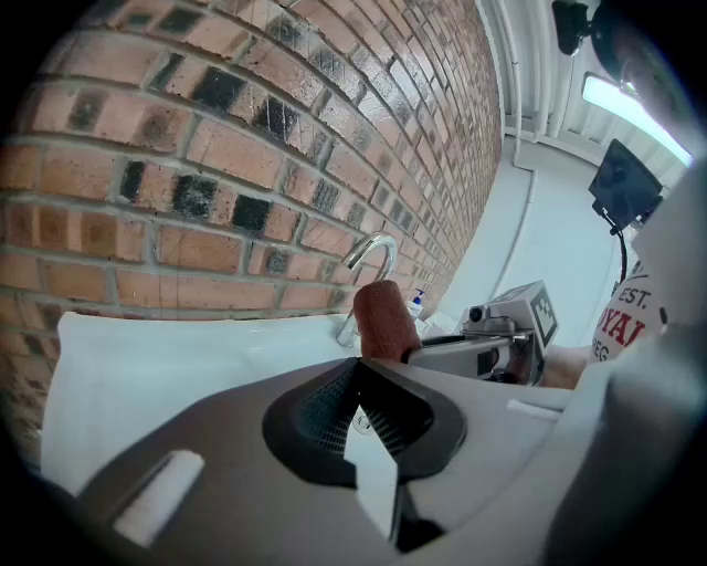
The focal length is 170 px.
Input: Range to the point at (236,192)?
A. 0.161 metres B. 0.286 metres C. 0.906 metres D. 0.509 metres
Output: A
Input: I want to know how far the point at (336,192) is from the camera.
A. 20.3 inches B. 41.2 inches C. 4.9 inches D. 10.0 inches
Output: D
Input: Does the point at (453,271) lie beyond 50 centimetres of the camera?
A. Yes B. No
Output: A
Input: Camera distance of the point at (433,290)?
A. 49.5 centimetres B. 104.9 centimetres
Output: B
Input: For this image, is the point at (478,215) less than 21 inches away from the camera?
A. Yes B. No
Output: B
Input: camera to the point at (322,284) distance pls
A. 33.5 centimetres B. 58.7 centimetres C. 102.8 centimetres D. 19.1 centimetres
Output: A
